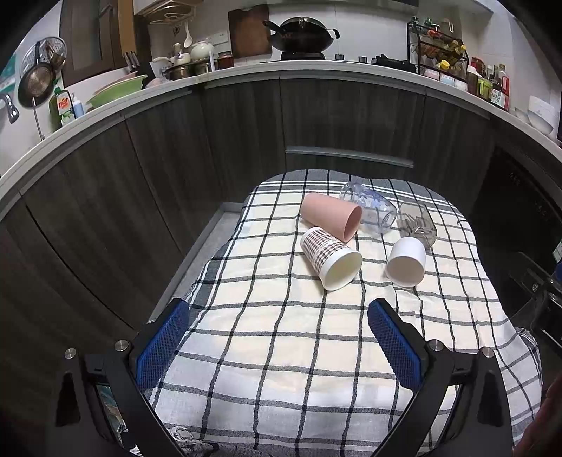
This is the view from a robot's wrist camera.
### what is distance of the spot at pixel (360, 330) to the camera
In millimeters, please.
about 270 millimeters

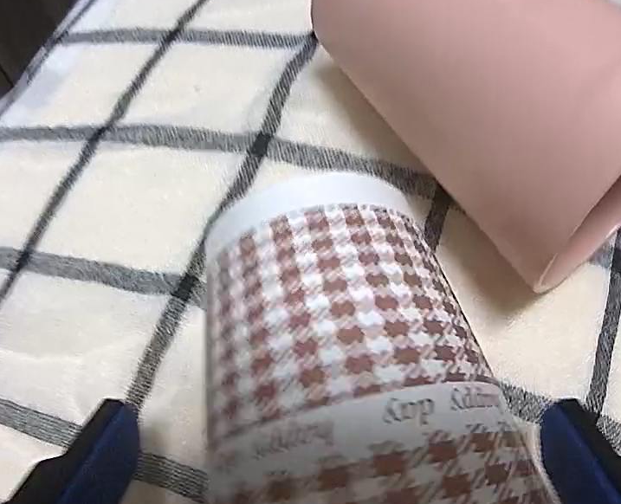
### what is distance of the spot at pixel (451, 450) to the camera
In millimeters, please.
about 71 millimeters

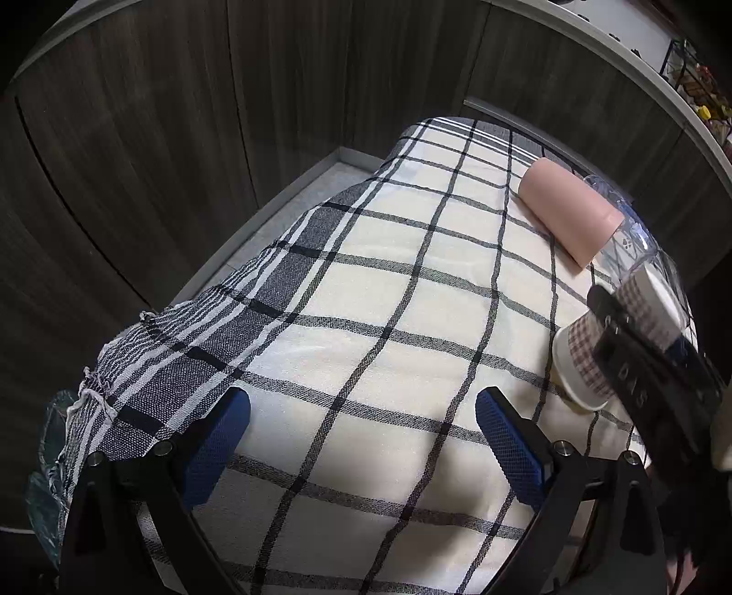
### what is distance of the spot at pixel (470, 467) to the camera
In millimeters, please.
about 132 millimeters

